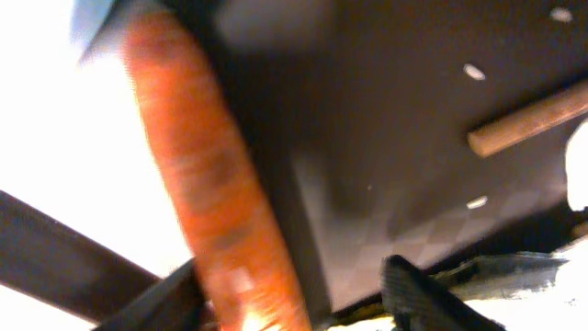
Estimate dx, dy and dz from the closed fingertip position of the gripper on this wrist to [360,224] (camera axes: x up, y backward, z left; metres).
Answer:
(0.014, -0.005, -0.023)

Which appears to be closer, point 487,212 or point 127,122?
point 127,122

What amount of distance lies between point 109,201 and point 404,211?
0.296 ft

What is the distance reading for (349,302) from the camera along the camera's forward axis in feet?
0.40

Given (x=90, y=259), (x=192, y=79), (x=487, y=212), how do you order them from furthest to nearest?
(x=487, y=212)
(x=90, y=259)
(x=192, y=79)

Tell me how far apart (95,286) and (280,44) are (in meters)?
0.09

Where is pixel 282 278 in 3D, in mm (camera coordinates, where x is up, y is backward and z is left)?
(-32, -85, 4)

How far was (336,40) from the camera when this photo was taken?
0.228ft

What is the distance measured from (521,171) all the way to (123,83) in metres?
0.12

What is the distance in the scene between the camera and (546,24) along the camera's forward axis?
7.5 cm

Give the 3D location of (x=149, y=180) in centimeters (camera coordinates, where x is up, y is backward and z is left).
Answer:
(-0.4, -8.0, 4.0)

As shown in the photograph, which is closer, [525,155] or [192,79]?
[192,79]

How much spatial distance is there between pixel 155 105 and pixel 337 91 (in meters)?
0.04

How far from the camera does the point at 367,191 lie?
0.308 ft

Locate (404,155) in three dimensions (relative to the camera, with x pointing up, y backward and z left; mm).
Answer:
(3, -89, -32)

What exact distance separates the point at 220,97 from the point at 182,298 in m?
0.05

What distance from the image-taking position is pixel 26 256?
0.07 meters

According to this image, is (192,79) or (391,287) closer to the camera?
(192,79)

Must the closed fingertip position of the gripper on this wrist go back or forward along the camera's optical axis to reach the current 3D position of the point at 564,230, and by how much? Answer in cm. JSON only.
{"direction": "forward", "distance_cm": 2.3}

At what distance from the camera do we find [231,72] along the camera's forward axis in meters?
0.07

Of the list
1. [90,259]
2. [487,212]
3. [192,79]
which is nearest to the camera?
[192,79]

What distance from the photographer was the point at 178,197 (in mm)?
68

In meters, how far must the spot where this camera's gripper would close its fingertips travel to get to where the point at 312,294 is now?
0.03

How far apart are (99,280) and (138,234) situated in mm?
17

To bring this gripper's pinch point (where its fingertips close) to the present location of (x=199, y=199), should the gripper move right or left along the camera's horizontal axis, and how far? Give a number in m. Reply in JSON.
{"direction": "left", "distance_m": 0.021}

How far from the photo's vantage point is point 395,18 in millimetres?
69

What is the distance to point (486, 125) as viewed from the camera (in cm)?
8.7
